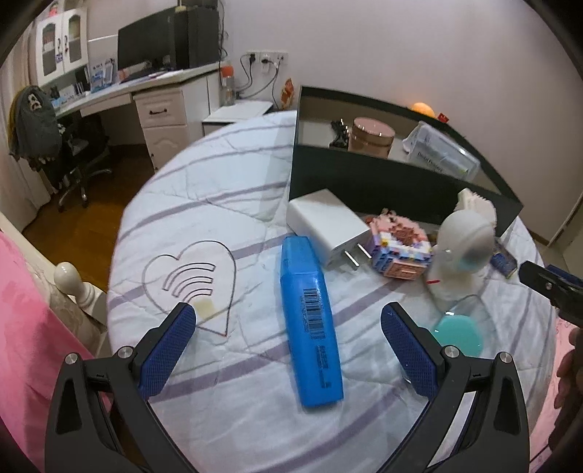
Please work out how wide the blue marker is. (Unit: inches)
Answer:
approximately 1.0 inches
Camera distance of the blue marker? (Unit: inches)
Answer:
approximately 4.6 inches
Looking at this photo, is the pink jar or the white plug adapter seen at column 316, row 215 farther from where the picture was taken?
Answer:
the pink jar
